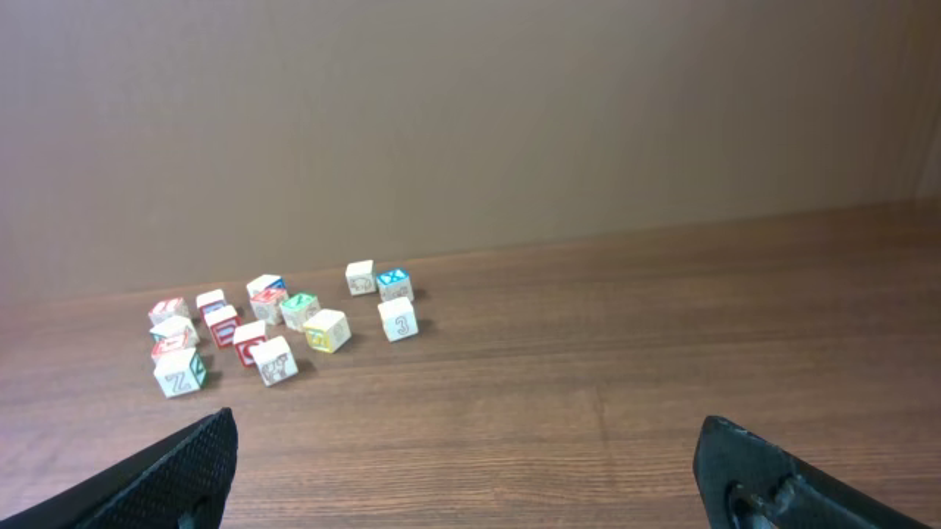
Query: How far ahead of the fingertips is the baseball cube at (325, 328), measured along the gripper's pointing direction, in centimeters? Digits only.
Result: 31.9
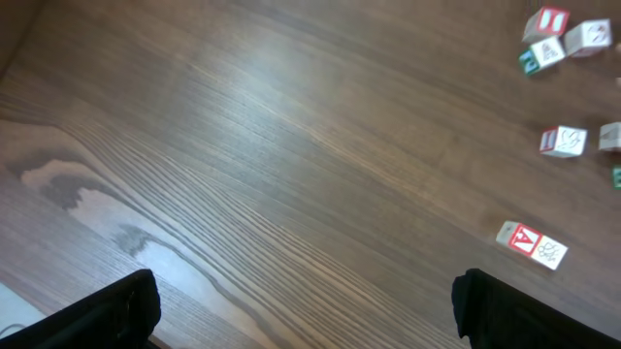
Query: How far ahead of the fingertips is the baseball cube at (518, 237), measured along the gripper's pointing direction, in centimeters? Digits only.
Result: 22.4
